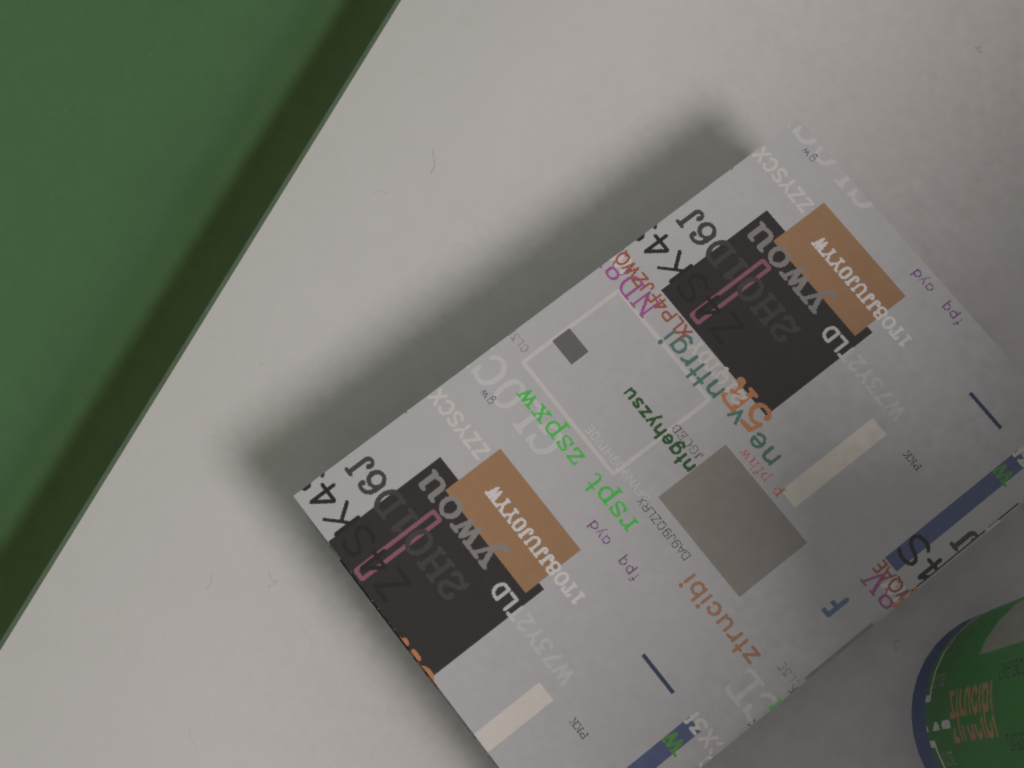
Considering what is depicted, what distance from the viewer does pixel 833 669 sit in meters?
0.453

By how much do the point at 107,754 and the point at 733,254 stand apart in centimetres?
21.6

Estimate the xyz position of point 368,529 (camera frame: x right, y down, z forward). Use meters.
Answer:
(-0.037, 0.038, 0.427)

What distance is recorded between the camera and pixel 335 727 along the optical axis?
1.468ft

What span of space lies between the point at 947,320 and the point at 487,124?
14.6 centimetres

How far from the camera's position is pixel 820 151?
0.454m

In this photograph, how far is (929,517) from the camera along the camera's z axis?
429 millimetres

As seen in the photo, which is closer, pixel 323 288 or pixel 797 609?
pixel 797 609

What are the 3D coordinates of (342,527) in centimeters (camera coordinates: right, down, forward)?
(-4.4, 3.7, 42.7)

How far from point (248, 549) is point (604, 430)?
106mm

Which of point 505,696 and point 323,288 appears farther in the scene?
point 323,288

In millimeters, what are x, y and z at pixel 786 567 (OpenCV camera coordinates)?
(71, 47, 426)

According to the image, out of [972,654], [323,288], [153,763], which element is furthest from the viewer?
[323,288]

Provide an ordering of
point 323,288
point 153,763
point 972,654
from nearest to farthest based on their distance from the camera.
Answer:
point 972,654, point 153,763, point 323,288

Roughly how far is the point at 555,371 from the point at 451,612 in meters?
0.069

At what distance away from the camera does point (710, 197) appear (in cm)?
45.1

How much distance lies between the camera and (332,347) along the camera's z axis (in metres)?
0.474

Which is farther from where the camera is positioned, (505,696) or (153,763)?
(153,763)

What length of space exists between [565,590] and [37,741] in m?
0.150

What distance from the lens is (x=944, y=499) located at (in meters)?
0.431

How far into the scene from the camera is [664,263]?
1.462ft

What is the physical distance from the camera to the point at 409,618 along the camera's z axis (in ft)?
1.382

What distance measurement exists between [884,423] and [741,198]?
72mm
